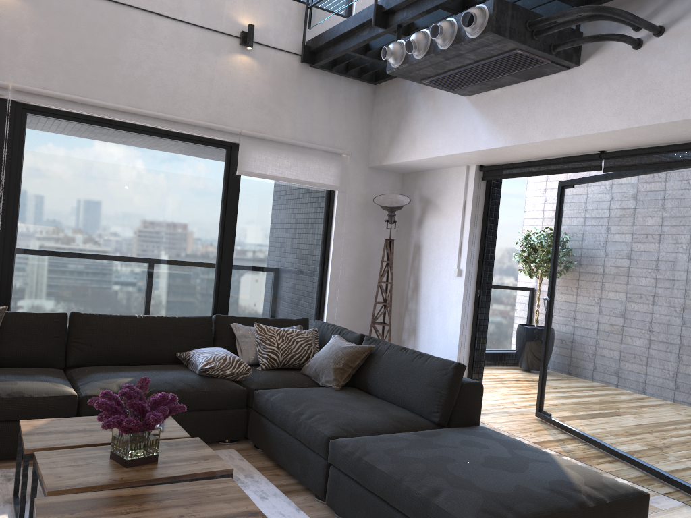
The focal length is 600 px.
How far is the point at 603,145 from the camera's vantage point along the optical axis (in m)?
3.72

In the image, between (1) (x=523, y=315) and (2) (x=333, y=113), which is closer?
(2) (x=333, y=113)

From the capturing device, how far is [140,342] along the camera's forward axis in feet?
13.1

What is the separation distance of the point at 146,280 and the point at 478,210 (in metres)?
2.69

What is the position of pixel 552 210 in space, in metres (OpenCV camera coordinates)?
(2.80, -0.79, 8.11)

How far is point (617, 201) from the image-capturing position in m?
4.45

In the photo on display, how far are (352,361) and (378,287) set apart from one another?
1.57m

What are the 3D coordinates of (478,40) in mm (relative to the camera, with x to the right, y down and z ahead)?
(735, -1258, 3300)

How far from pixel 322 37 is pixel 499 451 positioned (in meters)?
3.53

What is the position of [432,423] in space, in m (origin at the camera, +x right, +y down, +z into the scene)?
(0.47, 0.85, 3.25)

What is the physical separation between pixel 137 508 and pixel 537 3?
135 inches

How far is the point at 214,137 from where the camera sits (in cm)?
471

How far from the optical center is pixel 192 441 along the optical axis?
2578 mm

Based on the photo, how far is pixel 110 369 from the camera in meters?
3.73

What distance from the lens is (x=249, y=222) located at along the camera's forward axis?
5004 mm

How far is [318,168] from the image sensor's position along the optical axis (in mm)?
5200

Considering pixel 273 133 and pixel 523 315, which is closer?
pixel 273 133

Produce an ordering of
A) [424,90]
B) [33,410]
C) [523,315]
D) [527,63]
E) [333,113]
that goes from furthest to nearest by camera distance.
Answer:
[523,315], [333,113], [424,90], [527,63], [33,410]

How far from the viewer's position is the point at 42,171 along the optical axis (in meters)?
4.19

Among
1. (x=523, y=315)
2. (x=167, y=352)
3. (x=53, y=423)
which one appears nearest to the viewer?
(x=53, y=423)

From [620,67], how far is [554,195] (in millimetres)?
4955

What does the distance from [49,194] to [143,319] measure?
1.13 m

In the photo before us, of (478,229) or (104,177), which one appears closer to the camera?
(104,177)
